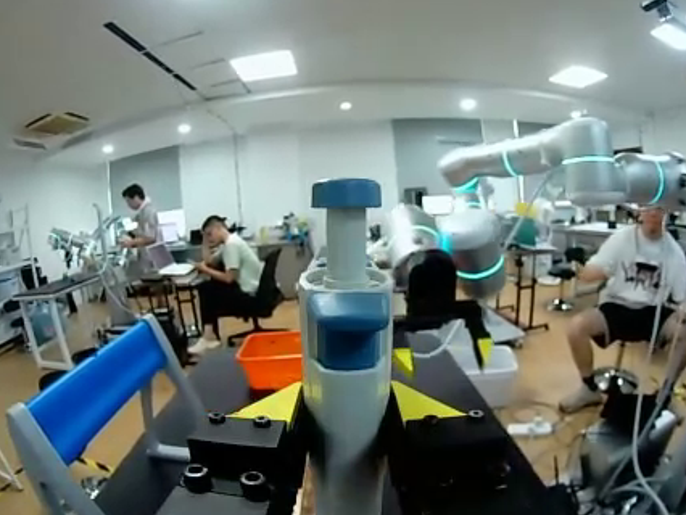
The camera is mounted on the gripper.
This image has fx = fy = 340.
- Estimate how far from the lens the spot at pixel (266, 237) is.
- 4321 mm.
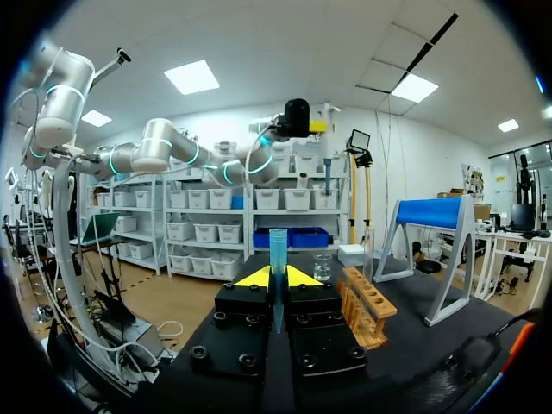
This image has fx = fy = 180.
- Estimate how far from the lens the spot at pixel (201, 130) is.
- 2654 mm.
